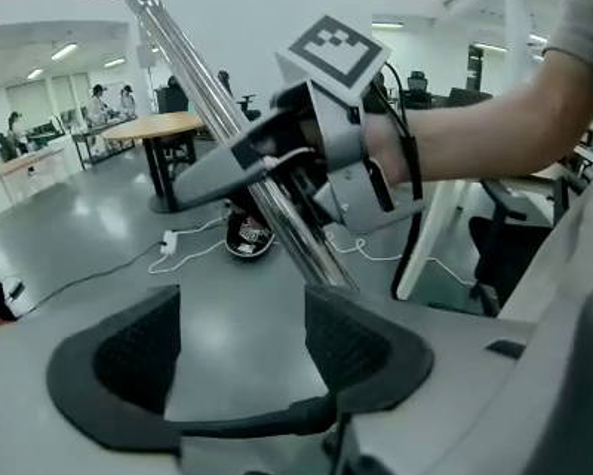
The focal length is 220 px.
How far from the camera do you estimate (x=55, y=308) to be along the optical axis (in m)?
0.90

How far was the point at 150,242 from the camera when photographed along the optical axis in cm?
146.8

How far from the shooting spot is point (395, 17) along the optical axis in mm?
3705

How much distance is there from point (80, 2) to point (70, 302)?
4.35m

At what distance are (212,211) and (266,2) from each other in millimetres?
3675

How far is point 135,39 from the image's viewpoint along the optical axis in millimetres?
2382

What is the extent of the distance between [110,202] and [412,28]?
7.31 m

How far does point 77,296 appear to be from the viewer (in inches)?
39.82

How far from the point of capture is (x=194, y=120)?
1.42 meters

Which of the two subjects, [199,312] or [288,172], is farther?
[199,312]

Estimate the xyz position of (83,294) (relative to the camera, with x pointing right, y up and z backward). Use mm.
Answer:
(-1258, -446, -1031)

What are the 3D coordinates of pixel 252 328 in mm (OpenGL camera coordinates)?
(-197, -452, -1097)

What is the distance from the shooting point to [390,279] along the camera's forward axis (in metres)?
1.38

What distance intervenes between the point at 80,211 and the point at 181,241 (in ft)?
4.56

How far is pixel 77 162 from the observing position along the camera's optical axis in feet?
8.44

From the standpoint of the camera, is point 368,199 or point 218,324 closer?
point 368,199

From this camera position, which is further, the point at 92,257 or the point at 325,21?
the point at 92,257

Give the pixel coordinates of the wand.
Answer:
(264, 195)
